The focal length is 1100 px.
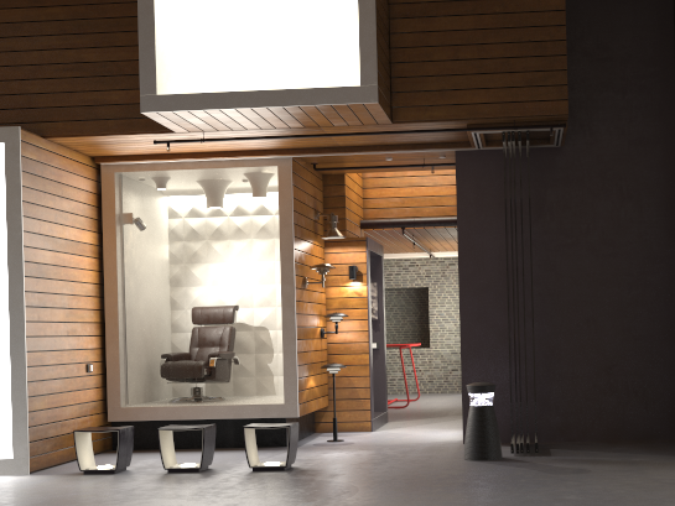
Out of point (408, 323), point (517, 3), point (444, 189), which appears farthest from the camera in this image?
point (408, 323)

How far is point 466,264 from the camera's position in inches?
443

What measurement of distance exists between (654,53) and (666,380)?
131 inches

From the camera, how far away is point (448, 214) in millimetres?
14301

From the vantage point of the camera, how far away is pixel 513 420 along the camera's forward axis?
1053 centimetres

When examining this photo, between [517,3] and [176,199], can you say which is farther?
[176,199]

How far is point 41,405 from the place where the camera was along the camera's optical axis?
10.2 m

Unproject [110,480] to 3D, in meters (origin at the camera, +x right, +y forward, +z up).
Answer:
(-1.88, 9.25, -1.90)

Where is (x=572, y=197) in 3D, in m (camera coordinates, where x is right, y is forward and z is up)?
(2.40, 11.10, 0.57)

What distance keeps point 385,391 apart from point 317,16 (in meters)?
5.23

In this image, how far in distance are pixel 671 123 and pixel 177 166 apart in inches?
201

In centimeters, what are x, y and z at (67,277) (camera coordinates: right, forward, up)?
(-259, 1094, -25)

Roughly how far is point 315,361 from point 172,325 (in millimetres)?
2016

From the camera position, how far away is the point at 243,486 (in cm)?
854

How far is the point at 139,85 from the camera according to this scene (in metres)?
10.5

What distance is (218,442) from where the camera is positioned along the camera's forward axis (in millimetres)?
11616

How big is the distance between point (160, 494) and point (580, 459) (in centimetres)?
363

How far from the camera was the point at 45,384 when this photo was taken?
10.3m

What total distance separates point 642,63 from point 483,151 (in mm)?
1837

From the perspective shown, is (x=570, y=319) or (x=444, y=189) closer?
(x=570, y=319)

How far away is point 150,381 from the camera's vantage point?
12.5m

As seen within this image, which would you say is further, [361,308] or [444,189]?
[444,189]

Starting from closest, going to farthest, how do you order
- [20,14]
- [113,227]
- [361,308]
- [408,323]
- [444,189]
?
[20,14] → [113,227] → [361,308] → [444,189] → [408,323]
